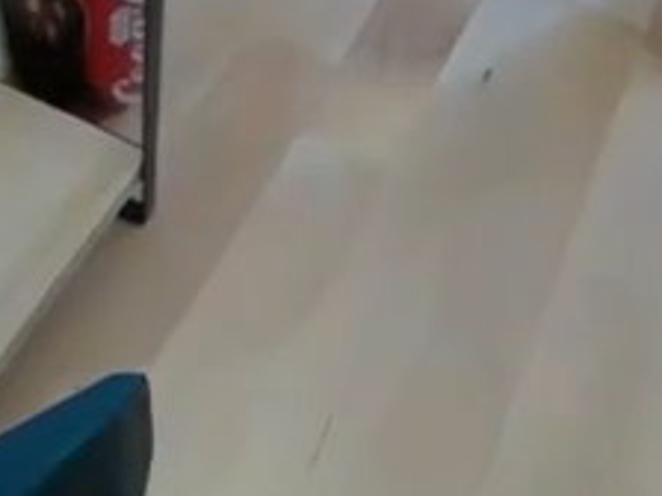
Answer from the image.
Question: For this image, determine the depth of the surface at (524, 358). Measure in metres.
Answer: Estimated at 0.42m.

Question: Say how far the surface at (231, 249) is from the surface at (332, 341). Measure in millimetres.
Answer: Estimated: 61mm.

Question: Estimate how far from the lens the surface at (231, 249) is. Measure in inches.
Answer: 17in.

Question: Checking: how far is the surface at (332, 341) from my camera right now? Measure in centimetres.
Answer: Roughly 41cm.

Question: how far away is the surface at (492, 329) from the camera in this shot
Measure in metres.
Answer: Roughly 0.42m from the viewpoint.

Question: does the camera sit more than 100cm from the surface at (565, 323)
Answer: No

